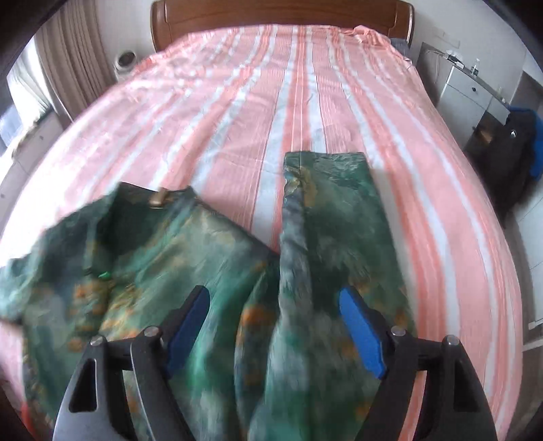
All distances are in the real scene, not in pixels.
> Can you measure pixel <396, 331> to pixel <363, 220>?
around 18.9 cm
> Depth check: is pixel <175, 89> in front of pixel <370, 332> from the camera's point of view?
no
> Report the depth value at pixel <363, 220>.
around 24.0 cm
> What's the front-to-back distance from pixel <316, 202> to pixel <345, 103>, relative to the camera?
around 21.9 cm
